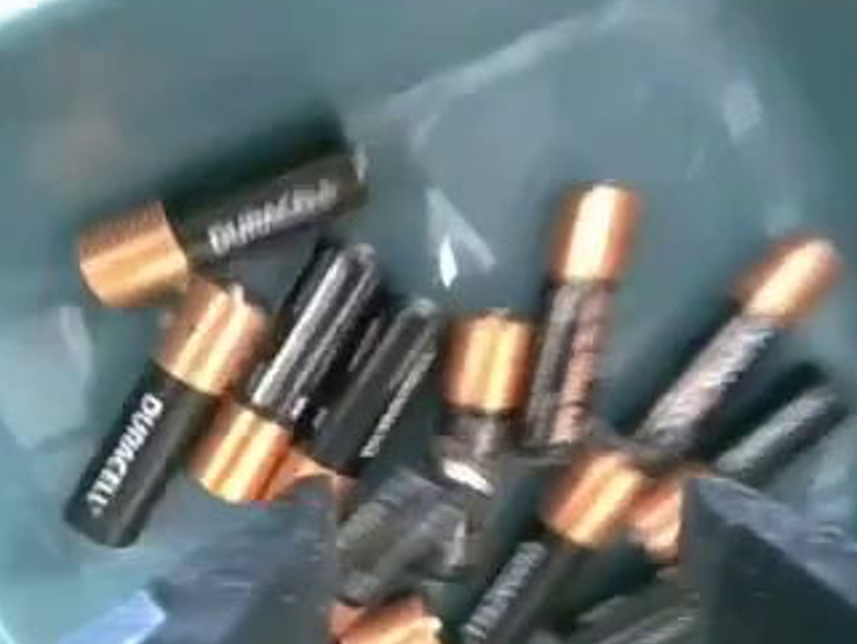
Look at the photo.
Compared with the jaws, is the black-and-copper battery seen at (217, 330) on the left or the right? Left.
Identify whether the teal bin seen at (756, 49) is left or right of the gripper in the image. Right.
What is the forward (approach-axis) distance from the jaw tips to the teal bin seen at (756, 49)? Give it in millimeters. 73 mm.
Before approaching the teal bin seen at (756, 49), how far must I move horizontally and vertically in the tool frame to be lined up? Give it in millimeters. Right 48 mm / up 54 mm.
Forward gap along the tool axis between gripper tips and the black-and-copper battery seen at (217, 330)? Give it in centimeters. 4.6 cm.
